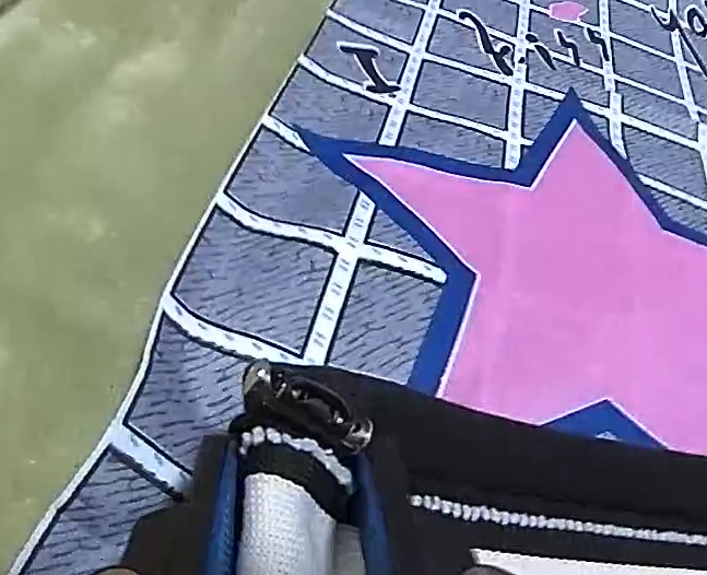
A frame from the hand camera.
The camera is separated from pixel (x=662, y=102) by 27.3 centimeters.
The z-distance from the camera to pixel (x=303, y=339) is 16.0 centimeters.
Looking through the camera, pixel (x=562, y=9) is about 30.6 centimeters away.
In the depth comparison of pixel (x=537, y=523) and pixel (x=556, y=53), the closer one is pixel (x=537, y=523).
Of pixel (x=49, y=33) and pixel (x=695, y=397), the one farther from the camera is pixel (x=49, y=33).
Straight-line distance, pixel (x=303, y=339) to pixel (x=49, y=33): 16.6 centimeters.
